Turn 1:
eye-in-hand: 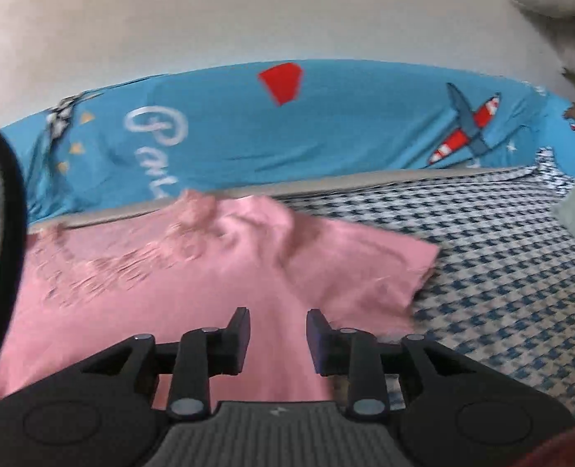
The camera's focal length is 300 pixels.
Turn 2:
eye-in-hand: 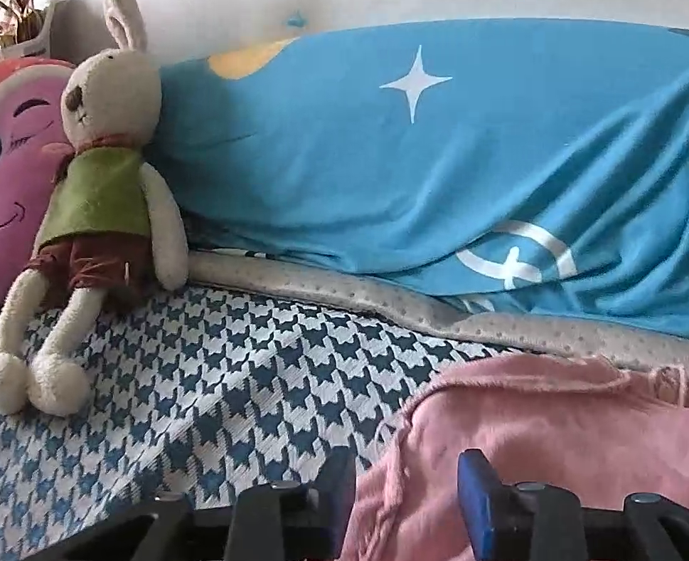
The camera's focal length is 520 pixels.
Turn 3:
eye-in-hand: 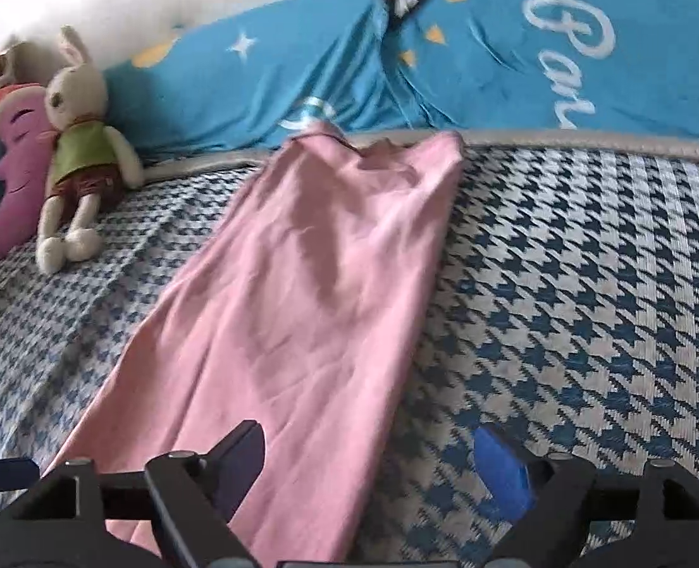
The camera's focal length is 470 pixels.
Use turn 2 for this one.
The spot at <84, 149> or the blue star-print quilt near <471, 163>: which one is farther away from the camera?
spot at <84, 149>
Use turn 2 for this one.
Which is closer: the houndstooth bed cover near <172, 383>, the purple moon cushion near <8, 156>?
houndstooth bed cover
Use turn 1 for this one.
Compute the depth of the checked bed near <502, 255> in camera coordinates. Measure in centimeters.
29.6
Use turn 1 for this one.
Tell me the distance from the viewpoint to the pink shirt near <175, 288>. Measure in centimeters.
27.6
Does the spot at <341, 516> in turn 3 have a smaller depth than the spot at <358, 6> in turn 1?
yes
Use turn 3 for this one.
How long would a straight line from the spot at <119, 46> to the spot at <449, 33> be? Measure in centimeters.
56.5
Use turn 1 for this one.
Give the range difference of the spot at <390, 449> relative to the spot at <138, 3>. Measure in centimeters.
-29.7
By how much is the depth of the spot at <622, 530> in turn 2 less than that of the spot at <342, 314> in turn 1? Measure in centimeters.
17.6
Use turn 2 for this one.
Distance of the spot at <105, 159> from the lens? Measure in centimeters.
41.2
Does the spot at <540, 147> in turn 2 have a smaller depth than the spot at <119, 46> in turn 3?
yes
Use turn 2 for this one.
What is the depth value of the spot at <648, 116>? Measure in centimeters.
22.9
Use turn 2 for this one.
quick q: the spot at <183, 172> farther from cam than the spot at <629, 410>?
yes
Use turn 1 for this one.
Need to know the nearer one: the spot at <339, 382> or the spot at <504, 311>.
spot at <339, 382>
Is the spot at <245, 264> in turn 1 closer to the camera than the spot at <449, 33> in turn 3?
yes
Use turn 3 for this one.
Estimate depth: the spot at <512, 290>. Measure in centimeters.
26.9
